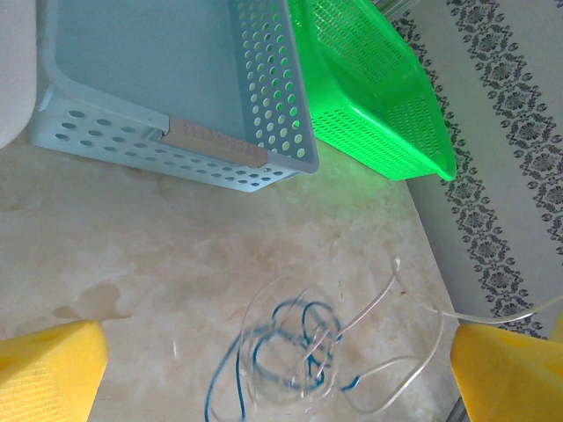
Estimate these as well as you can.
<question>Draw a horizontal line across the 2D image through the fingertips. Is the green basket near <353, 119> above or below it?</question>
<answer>above</answer>
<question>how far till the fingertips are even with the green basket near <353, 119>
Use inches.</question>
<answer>13.8</answer>
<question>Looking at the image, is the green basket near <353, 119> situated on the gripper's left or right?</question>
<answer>right</answer>
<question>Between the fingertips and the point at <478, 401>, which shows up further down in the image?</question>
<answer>the point at <478, 401></answer>
